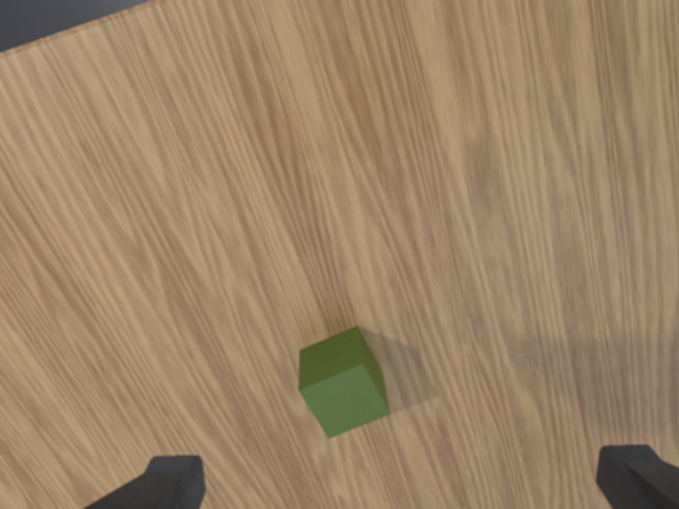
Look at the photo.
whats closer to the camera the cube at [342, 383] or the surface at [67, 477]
The cube at [342, 383].

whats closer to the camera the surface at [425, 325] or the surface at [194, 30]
The surface at [194, 30].

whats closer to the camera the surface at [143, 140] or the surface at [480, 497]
The surface at [143, 140].

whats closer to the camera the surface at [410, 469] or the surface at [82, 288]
The surface at [82, 288].

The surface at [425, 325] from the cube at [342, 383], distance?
52 millimeters.

